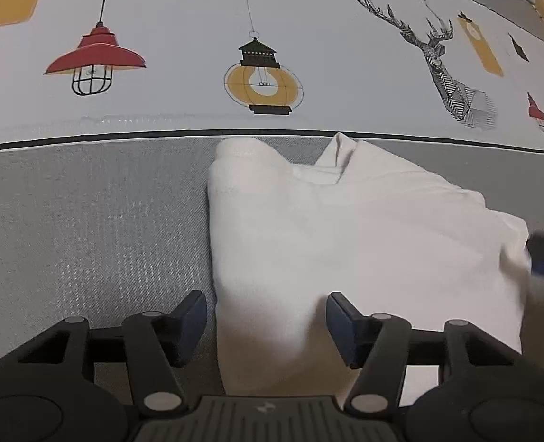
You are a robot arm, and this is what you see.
I need to know which is nearer the camera, the printed bedcover at (56, 238) or point (289, 5).
Answer: printed bedcover at (56, 238)
For point (322, 346) and point (293, 38), which is farther from the camera?
Answer: point (293, 38)
Tell me the distance between the camera and point (290, 167). Give it in cm.
Answer: 22.1
